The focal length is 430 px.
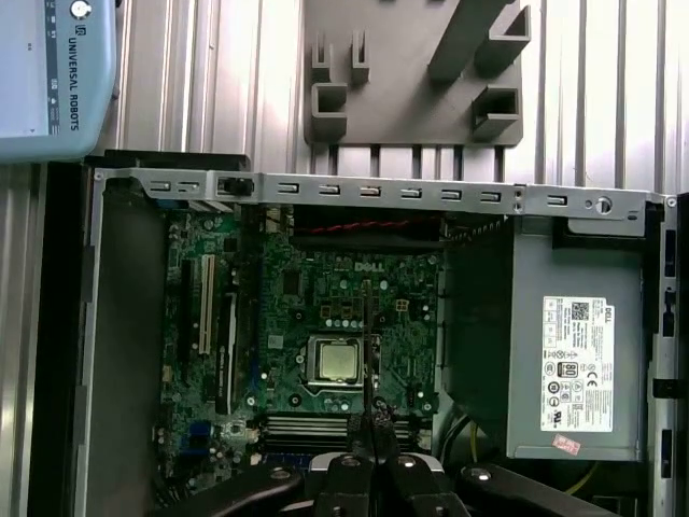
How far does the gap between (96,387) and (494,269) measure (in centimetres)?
24.8

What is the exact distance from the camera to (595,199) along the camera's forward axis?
23.4 centimetres

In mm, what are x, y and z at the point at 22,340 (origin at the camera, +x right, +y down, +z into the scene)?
(-294, 70, 387)

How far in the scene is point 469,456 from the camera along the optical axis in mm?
393

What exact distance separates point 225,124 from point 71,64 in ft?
0.435

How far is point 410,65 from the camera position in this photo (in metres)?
0.400

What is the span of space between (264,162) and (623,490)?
366 millimetres

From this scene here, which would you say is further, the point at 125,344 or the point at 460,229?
the point at 460,229

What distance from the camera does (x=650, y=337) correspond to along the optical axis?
0.789ft

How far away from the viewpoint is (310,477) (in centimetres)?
11.4

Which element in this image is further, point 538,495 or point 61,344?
point 61,344

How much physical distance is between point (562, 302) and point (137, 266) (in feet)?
0.950

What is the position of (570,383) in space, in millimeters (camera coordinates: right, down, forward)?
(131, 69, 245)

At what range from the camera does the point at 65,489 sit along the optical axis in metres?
0.224

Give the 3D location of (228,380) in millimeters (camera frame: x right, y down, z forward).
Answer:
(-83, 85, 309)

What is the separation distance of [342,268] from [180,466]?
225 millimetres

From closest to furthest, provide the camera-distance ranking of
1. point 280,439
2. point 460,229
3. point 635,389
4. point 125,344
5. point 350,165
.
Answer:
1. point 635,389
2. point 125,344
3. point 460,229
4. point 280,439
5. point 350,165

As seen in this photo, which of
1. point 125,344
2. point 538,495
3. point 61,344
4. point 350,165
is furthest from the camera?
point 350,165

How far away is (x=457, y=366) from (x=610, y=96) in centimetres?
30.5

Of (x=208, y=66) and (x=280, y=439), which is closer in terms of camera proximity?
(x=280, y=439)

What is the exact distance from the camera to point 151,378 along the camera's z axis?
360mm

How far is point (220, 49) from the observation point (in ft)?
1.320

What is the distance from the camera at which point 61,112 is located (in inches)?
14.04
